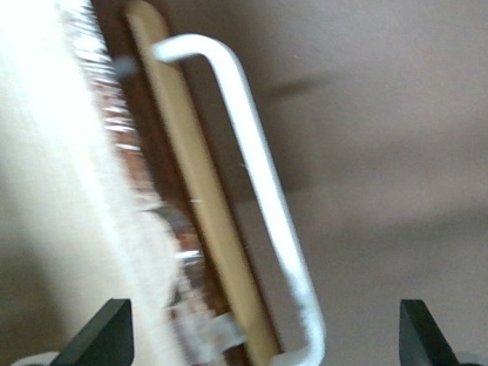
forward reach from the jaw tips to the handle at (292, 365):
0.037 m
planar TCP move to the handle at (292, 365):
0.009 m right, 0.044 m down
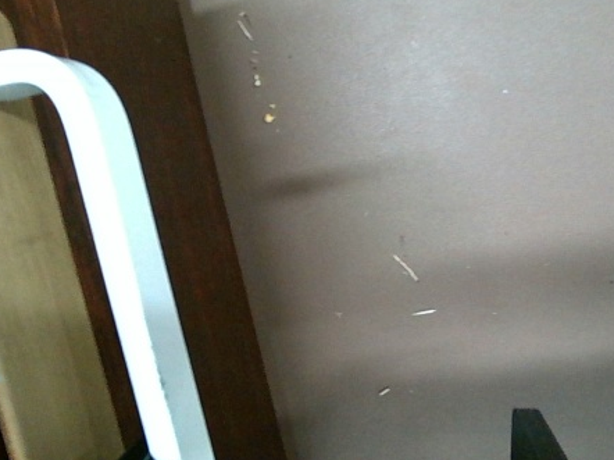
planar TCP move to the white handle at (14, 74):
0.077 m left, 0.099 m up
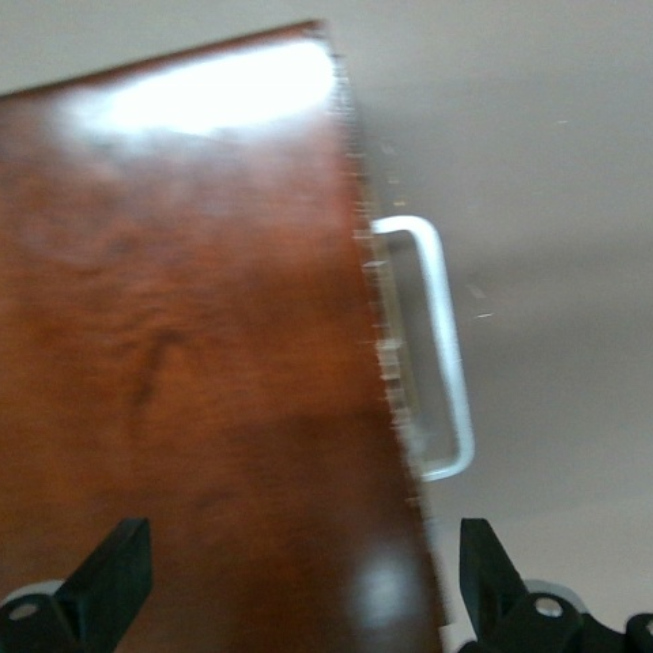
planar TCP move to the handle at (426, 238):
0.084 m right, 0.116 m up
